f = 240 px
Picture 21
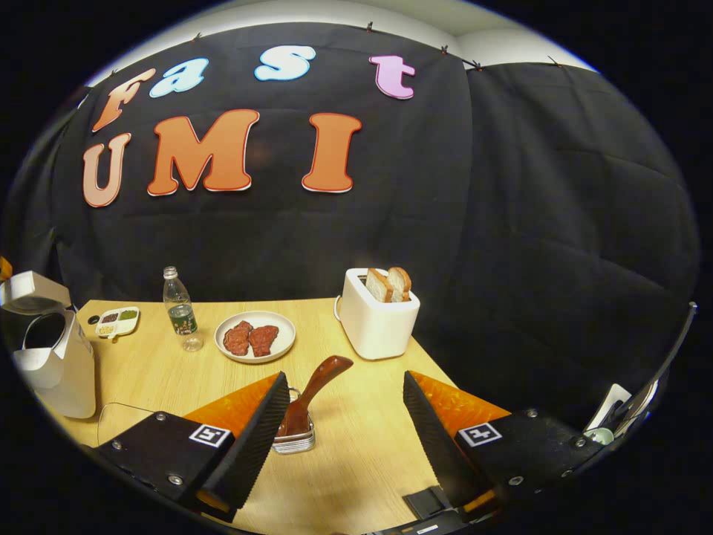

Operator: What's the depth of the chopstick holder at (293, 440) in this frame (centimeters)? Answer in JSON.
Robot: {"value_cm": 22.9}
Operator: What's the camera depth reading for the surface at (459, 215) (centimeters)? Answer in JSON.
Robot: {"value_cm": 86.8}
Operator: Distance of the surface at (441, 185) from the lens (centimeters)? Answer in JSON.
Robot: {"value_cm": 80.4}
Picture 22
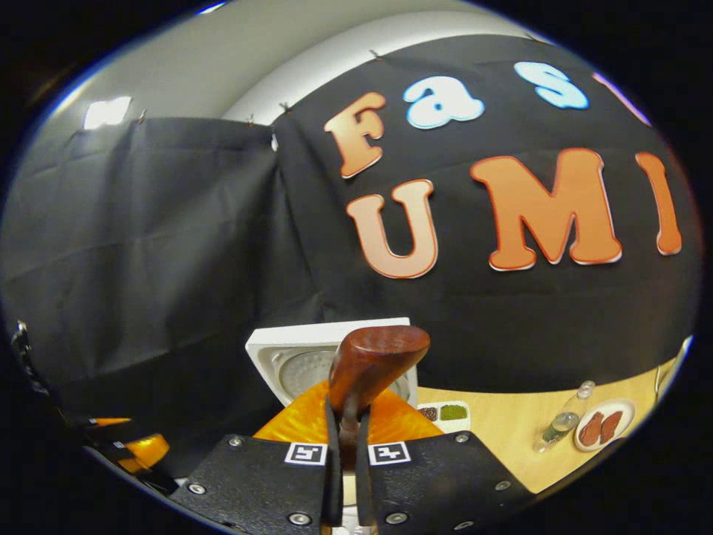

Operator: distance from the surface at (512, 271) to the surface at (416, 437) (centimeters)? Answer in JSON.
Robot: {"value_cm": 55.5}
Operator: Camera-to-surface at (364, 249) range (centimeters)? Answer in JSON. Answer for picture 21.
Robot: {"value_cm": 80.4}
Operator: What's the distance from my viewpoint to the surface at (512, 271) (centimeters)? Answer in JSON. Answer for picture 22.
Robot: {"value_cm": 49.3}
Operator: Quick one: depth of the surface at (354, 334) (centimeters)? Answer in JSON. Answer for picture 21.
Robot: {"value_cm": 49.8}
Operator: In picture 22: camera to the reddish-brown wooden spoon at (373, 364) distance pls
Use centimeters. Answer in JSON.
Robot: {"value_cm": 7.6}
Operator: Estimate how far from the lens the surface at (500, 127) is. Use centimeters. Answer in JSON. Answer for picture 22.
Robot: {"value_cm": 42.6}
